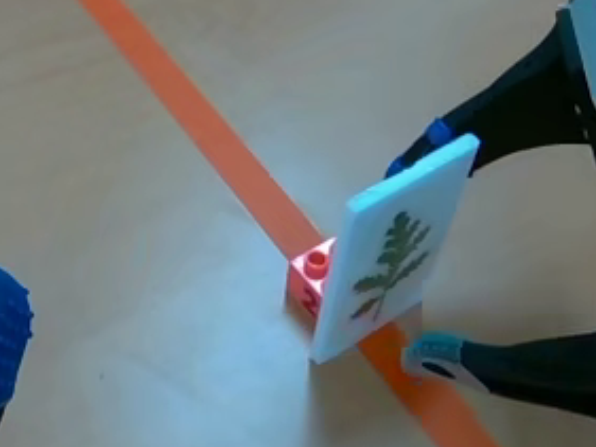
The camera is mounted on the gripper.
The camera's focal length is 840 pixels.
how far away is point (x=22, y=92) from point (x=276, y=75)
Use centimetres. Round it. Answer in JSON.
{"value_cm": 12}
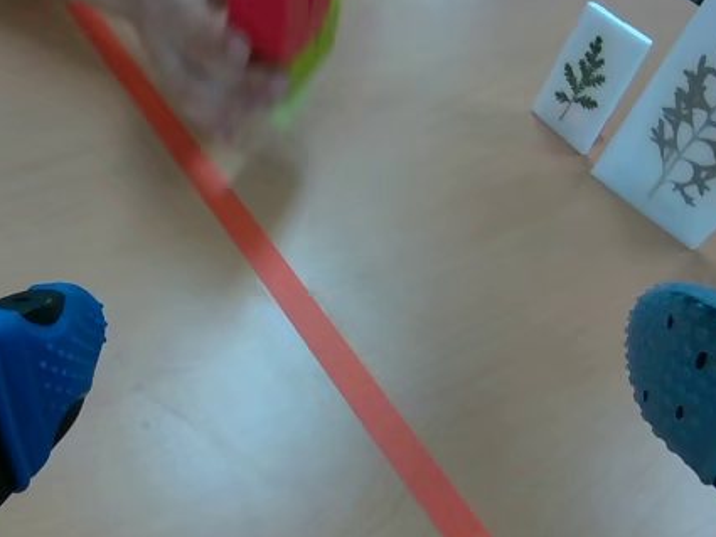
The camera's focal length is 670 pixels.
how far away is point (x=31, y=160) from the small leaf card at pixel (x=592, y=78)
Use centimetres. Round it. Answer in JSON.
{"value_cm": 38}
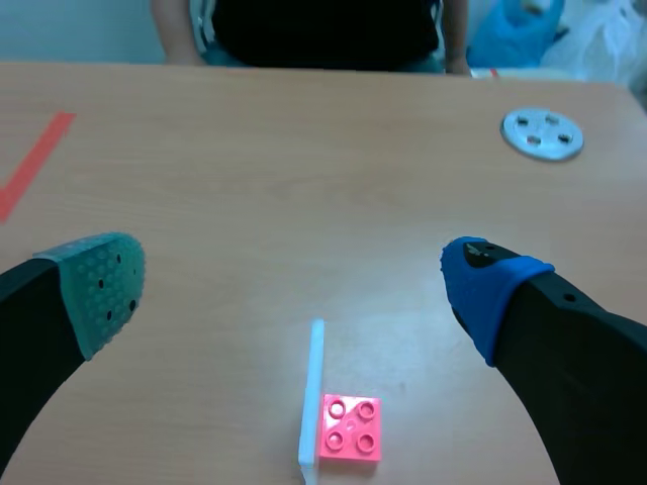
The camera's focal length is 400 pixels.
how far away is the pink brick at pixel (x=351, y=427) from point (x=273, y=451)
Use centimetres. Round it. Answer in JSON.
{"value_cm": 5}
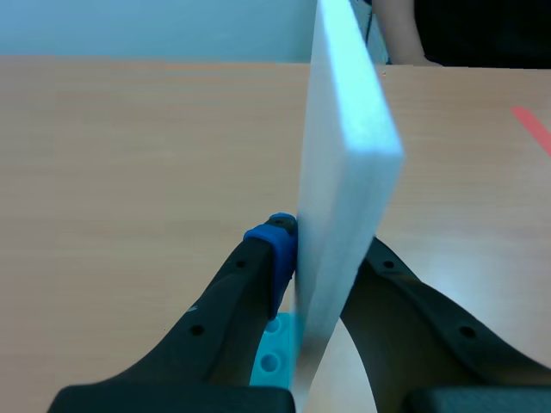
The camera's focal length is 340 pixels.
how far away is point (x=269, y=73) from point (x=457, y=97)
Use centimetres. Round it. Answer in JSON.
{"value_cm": 20}
